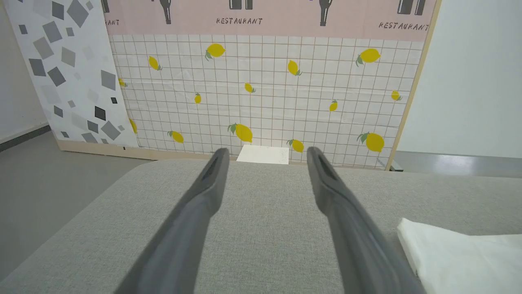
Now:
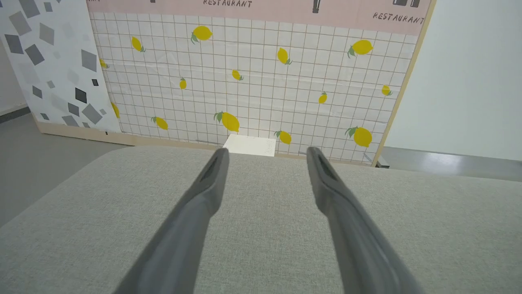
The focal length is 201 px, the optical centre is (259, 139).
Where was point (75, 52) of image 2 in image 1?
[95, 73]
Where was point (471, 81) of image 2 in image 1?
[479, 82]
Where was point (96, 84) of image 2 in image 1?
[115, 102]
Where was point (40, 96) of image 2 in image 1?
[61, 115]
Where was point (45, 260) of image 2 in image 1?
[99, 269]
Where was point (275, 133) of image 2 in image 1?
[288, 142]
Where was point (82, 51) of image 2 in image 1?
[102, 71]
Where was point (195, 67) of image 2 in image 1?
[210, 82]
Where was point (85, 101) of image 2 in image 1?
[104, 118]
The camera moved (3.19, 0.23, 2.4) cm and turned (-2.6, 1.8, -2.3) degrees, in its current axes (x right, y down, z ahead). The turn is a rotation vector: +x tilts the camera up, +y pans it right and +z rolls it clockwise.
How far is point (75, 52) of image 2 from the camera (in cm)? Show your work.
Same point in image 1: (95, 73)
Lens distortion: too large to triangulate
Depth ≈ 84.9 cm
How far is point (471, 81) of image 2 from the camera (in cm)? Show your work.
Same point in image 1: (479, 82)
Lens distortion: too large to triangulate
Depth ≈ 88.1 cm
